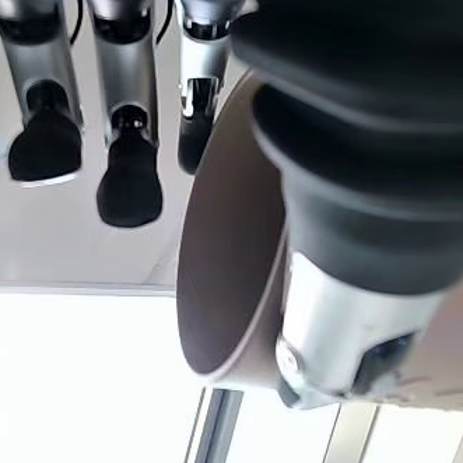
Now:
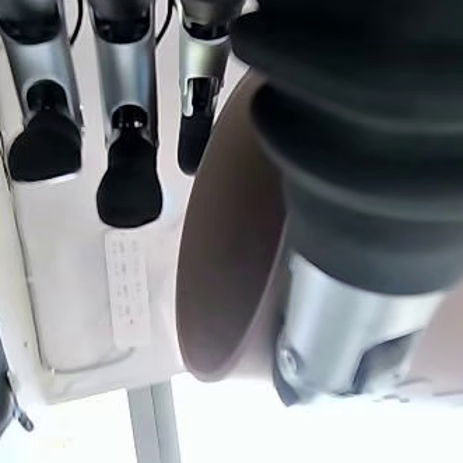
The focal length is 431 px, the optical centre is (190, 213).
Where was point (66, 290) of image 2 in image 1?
out of view
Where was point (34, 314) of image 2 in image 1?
out of view
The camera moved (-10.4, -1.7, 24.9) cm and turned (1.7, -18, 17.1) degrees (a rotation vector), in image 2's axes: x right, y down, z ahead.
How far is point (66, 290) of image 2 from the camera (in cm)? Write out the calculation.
Match in image 1: out of view, so can't triangulate
Depth ≈ 74.6 cm
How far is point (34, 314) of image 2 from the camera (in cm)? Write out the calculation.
Match in image 1: out of view, so can't triangulate
Depth ≈ 73.5 cm
